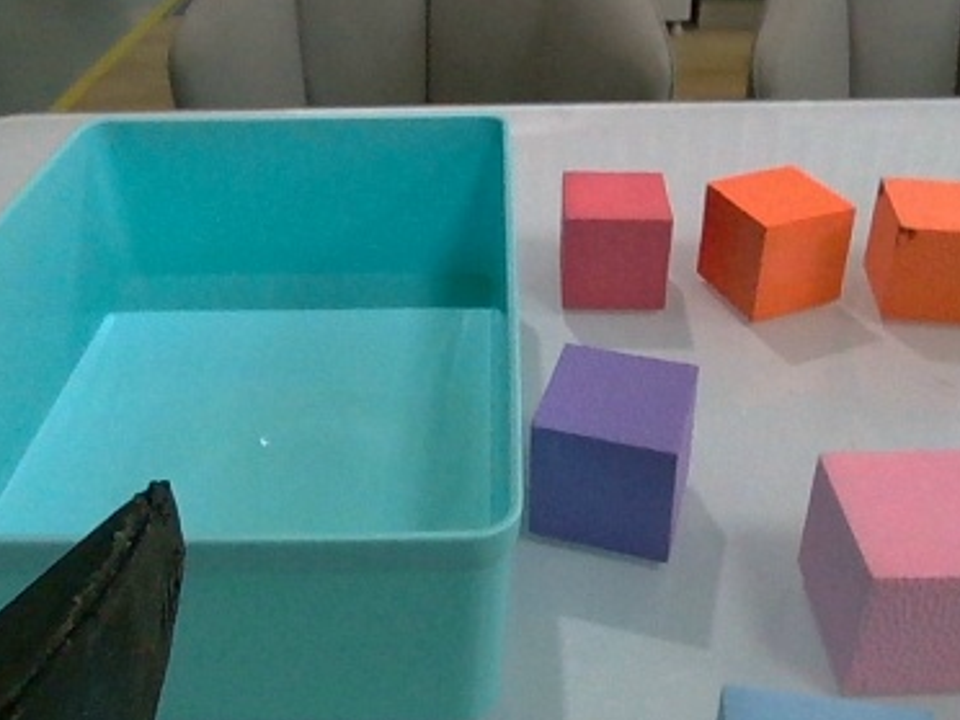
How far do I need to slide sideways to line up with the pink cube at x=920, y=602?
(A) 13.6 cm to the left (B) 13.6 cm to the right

(B) 13.6 cm to the right

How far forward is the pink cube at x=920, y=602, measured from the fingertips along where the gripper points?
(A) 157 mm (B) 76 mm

(A) 157 mm

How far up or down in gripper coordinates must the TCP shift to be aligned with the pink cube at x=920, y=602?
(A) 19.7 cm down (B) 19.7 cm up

(A) 19.7 cm down

